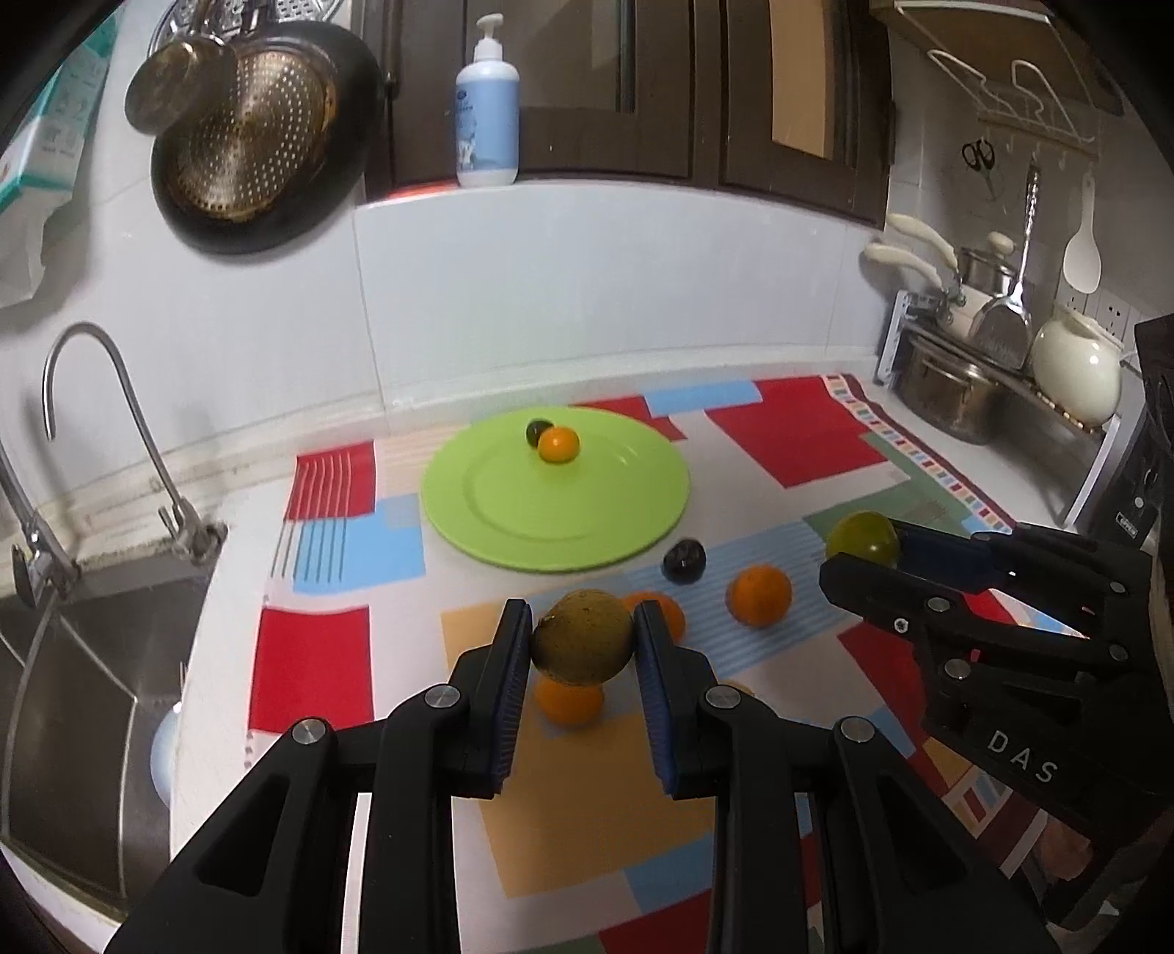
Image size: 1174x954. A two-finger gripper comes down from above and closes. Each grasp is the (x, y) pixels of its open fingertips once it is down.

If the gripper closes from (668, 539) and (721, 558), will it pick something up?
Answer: No

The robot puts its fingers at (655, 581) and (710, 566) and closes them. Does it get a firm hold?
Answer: Yes

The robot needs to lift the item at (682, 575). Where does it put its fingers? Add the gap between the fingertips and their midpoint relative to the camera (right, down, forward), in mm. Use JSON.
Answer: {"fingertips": [[650, 586], [711, 558]], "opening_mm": 52, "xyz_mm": [68, 50, 298]}

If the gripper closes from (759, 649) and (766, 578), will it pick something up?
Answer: Yes

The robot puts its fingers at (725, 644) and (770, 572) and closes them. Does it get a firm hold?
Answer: Yes

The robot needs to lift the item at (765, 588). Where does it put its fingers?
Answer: [[713, 590], [798, 627]]

